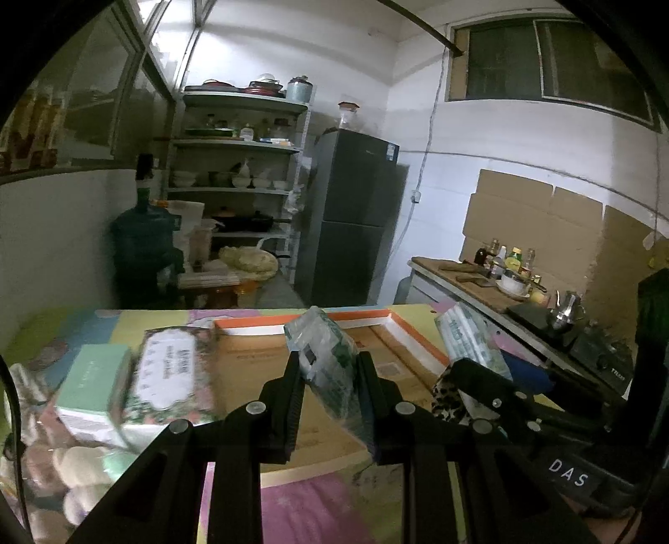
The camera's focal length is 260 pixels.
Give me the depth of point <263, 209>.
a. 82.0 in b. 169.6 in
a
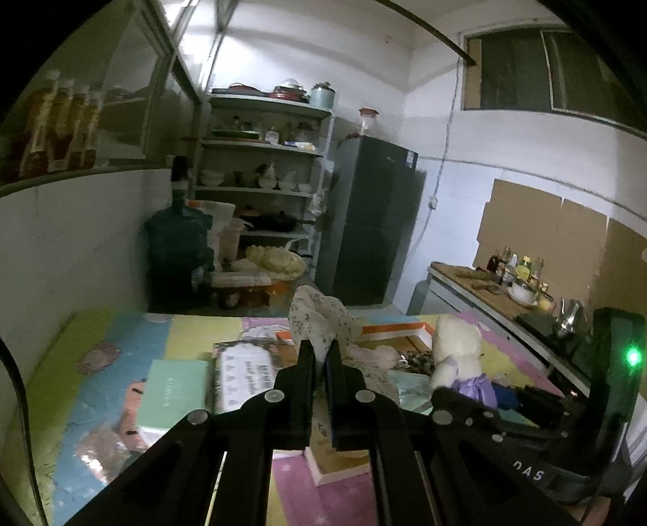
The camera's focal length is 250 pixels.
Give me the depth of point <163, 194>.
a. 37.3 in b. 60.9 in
a
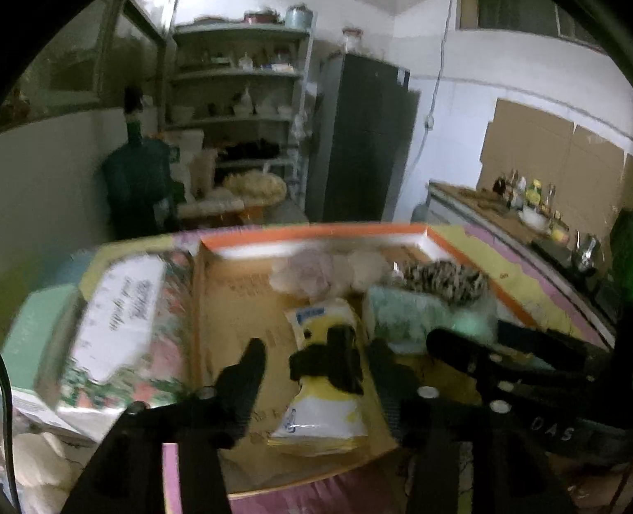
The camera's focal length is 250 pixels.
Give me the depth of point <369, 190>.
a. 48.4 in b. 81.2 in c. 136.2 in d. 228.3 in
b
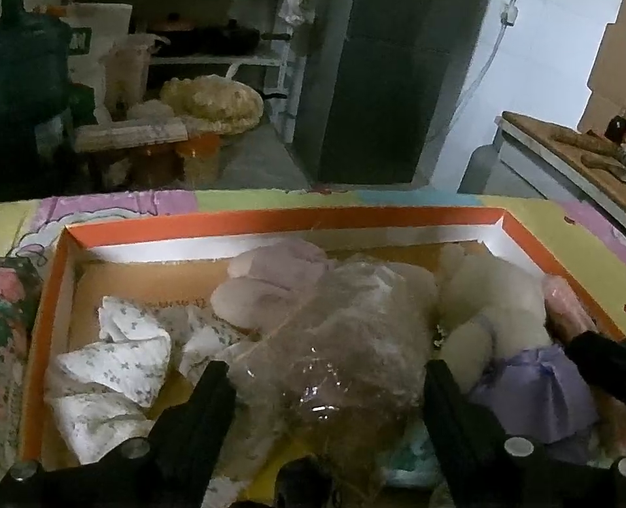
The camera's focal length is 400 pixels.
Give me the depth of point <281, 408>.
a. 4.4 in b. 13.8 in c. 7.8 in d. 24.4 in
a
